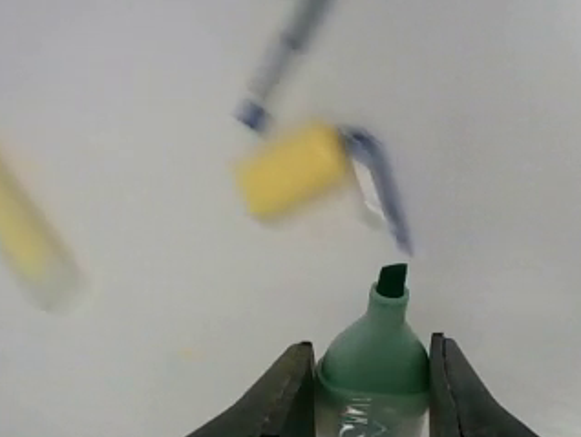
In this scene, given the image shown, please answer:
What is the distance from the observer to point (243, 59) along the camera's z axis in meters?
0.291

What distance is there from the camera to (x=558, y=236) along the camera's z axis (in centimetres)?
24.4

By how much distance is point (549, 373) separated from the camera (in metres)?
0.248

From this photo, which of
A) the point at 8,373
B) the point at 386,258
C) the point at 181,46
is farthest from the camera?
the point at 8,373

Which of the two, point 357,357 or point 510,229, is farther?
point 510,229

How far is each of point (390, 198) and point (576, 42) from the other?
8.5 centimetres

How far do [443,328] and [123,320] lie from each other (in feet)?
0.466

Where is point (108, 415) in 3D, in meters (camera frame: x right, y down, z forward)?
(-0.080, 0.089, 0.332)

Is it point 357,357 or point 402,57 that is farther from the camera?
point 402,57

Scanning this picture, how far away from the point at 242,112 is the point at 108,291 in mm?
100

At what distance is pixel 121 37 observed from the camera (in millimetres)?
314

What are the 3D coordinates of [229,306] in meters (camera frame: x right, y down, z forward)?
(-0.024, 0.036, 0.302)

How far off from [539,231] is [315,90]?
0.100 m

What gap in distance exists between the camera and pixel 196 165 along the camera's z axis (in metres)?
0.304

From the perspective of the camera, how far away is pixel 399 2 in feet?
0.864

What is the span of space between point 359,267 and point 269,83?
0.260 feet

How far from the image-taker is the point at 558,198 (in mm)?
243

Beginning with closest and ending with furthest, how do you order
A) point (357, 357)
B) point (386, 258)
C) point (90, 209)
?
1. point (357, 357)
2. point (386, 258)
3. point (90, 209)

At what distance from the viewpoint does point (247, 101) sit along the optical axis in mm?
291

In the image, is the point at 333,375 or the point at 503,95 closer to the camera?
the point at 333,375

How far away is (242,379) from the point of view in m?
0.302

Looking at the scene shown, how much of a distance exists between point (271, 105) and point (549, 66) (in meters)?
0.106

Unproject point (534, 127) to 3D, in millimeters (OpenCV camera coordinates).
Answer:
(85, -32, 245)
